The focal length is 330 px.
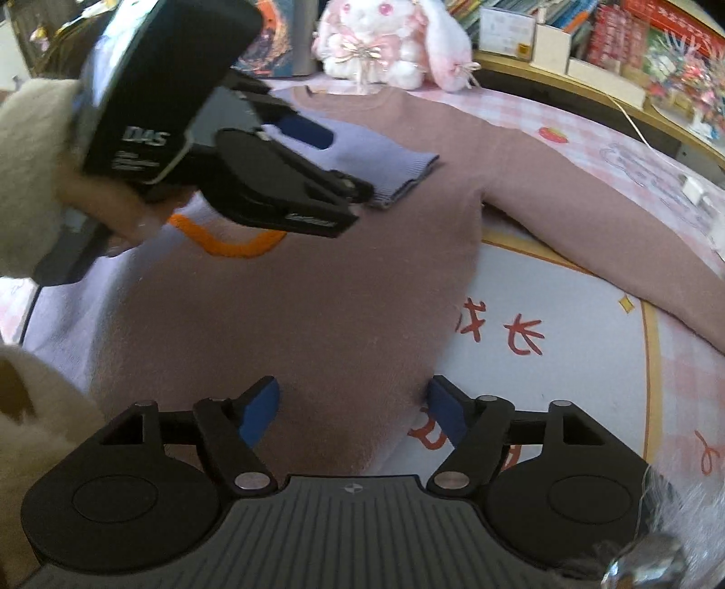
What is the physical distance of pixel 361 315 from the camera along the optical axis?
178 mm

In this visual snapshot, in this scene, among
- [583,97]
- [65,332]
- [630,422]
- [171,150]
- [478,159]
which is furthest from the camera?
[583,97]

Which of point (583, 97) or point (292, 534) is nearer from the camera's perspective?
point (292, 534)

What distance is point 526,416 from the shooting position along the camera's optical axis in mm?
80

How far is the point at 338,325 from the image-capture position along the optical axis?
17.6cm

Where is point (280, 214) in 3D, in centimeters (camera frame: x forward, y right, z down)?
(13.4, -2.9, -3.6)

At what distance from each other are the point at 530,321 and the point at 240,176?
166 millimetres

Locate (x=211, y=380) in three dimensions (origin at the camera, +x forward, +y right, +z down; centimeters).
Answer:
(16.0, -7.1, 4.0)

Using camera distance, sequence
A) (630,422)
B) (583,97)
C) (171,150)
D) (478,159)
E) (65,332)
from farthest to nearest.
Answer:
(583,97)
(478,159)
(65,332)
(630,422)
(171,150)

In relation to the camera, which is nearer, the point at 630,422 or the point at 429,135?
the point at 630,422

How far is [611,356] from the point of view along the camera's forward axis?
0.505 ft

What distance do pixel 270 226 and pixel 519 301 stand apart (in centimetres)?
14.4

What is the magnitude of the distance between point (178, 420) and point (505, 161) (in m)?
0.289

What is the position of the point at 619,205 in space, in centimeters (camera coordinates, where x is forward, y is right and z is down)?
(21.6, 23.3, -8.3)

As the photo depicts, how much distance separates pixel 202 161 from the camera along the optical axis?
110 mm

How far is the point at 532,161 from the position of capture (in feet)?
0.811

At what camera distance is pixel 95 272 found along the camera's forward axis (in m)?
0.218

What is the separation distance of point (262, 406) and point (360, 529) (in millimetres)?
80

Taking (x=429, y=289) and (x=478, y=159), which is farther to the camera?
(x=478, y=159)

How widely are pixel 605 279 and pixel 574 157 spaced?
168 millimetres

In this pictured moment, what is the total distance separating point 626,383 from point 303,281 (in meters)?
0.203

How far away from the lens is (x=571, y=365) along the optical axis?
0.156 meters

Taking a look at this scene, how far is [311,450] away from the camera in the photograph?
13.6 cm
